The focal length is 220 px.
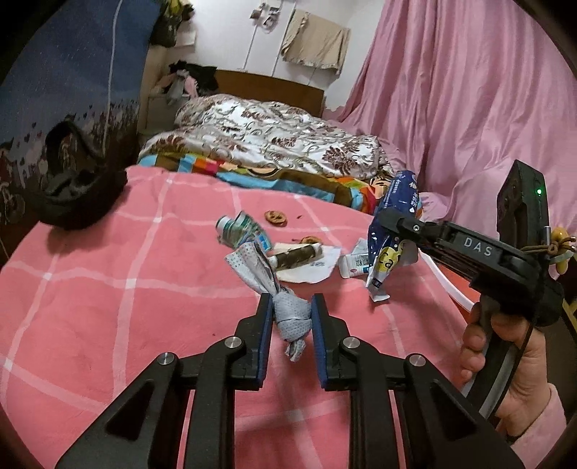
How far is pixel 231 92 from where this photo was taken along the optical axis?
1.945 metres

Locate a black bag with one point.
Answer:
(72, 180)

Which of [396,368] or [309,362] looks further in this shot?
[309,362]

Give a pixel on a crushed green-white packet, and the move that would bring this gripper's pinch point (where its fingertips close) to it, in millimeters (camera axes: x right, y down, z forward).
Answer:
(242,230), offset (-44, -47, 74)

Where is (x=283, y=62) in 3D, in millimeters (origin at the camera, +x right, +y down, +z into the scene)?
(-63, -2114, 1945)

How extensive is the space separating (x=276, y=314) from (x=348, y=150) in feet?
3.872

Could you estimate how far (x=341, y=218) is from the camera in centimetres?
34.0

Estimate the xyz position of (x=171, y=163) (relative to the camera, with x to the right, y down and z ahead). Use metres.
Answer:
(-0.341, -0.231, 0.546)

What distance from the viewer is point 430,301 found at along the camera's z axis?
22.7 cm

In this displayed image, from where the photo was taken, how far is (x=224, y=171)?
625mm

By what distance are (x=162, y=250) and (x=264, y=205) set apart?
0.165 m

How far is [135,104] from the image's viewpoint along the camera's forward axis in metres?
1.087

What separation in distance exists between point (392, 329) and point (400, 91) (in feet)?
5.496

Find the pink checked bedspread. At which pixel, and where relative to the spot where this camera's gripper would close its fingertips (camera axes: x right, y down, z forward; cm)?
[108, 289], offset (-14.2, 0.1, -0.2)

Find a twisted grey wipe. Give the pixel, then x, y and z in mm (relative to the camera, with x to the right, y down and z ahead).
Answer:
(289, 318), at (0, 39, 111)

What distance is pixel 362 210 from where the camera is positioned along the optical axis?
76.4 centimetres

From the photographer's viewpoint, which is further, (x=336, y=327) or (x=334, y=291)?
(x=334, y=291)

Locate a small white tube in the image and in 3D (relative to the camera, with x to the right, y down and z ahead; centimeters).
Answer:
[355,266], at (6.5, 2.3, 20.9)

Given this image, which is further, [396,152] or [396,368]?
[396,152]

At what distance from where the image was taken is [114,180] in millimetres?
209

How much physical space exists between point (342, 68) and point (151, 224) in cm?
282.1

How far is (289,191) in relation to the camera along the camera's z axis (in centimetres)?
68.7

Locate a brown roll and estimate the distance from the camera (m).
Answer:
(296, 254), 0.196 m
